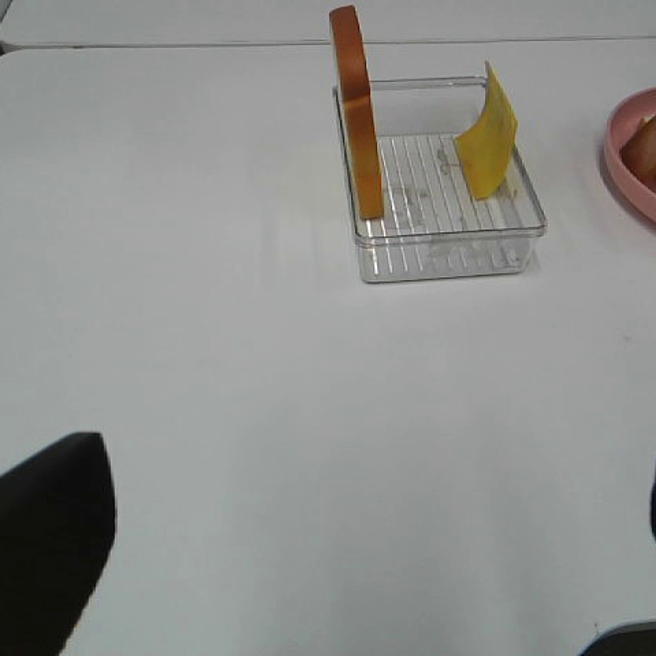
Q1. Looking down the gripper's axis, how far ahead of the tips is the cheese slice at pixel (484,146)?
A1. Approximately 44 cm.

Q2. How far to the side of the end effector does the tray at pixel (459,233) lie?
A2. 6 cm right.

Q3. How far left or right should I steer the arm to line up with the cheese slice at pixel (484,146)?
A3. 9 cm right.

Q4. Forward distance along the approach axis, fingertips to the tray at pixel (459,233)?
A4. Approximately 33 cm.

